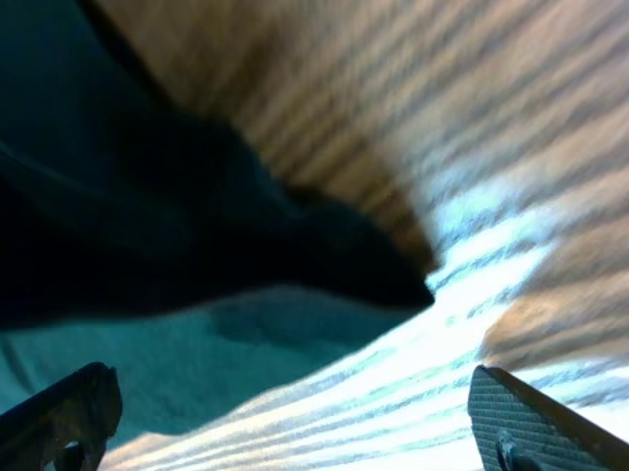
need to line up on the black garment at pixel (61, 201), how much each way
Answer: 2.5 inches left / 1.0 inches up
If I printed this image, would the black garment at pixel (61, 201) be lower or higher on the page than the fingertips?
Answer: higher
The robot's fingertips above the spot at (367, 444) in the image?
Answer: yes
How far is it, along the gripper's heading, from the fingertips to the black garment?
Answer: 1.6 inches
